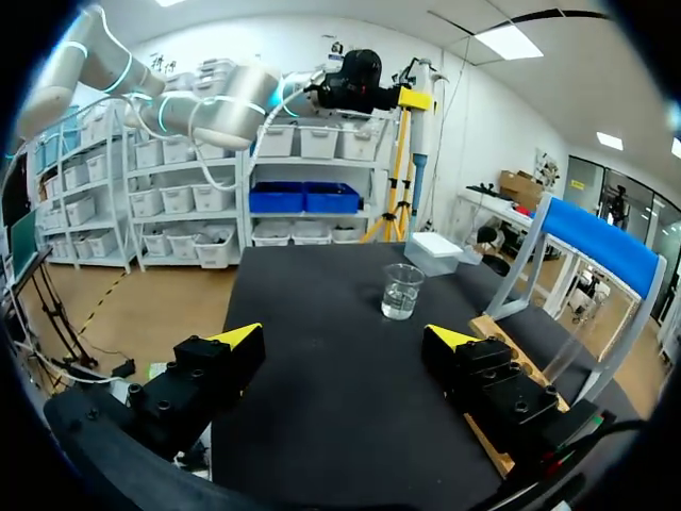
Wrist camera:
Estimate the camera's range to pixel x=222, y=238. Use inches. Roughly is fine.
68 inches
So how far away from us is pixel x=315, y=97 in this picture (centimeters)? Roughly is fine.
31 centimeters
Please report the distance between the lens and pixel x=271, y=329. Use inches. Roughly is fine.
13 inches
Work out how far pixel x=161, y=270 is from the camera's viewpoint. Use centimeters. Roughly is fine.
161 centimeters
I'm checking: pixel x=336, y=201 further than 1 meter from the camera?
yes
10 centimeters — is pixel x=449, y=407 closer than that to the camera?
no
